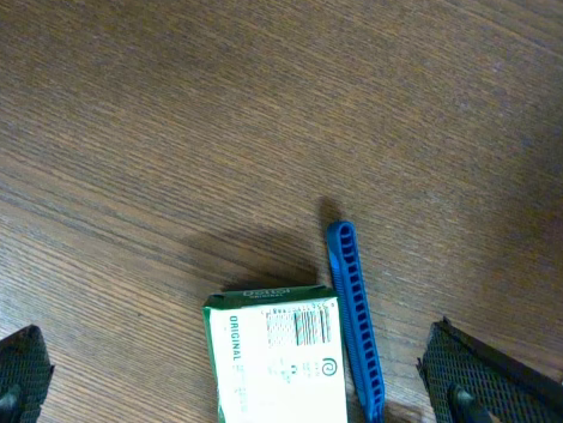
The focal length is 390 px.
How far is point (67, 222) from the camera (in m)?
0.183
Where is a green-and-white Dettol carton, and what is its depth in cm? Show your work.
Pixel: (274, 339)
Edges: (211, 362), (341, 353)
Size in pixels = sqrt((341 - 211)^2 + (362 - 353)^2) = 130 px
Physical size ≈ 5.2 cm
Distance = focal length * physical size / size in pixels = 390 * 5.2 / 130 = 15.6 cm
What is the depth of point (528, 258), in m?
0.184
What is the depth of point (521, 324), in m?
0.184
